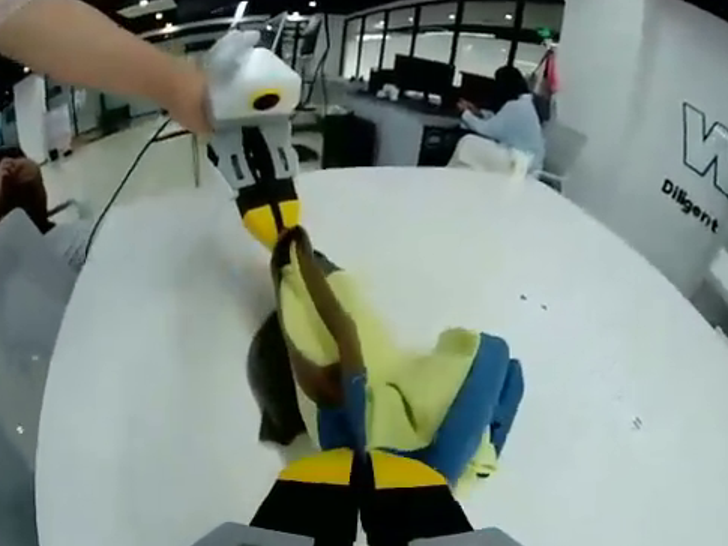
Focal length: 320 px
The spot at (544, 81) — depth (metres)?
Approximately 1.809 metres.
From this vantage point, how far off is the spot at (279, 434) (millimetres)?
Somewhere near 215 millimetres.
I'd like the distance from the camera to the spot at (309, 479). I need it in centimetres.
The spot at (309, 479) sits about 7.8 centimetres away.
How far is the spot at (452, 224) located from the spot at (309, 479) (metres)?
Estimated: 0.502 metres.
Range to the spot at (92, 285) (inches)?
12.4 inches from the camera.
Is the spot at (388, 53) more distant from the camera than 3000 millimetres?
yes
